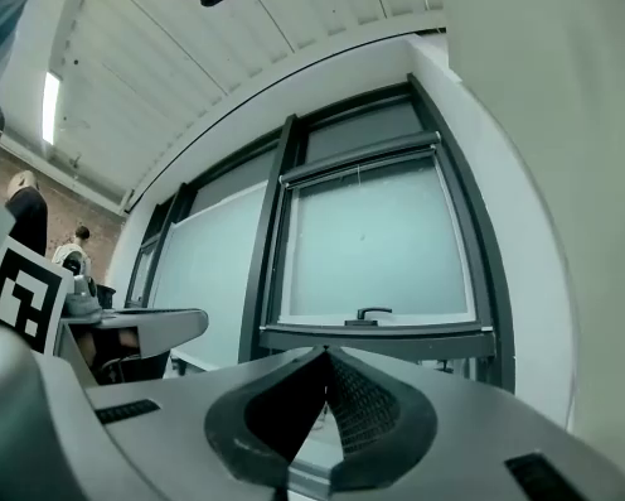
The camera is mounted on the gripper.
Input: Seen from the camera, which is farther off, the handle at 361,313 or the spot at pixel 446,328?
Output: The handle at 361,313, it's more distant.
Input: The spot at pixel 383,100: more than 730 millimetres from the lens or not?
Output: yes
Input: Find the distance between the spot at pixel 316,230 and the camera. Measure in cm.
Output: It's roughly 91.4 centimetres from the lens.
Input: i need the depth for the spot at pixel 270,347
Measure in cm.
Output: Around 72.8 centimetres.
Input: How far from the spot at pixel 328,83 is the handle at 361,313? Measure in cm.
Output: They're about 143.2 centimetres apart.
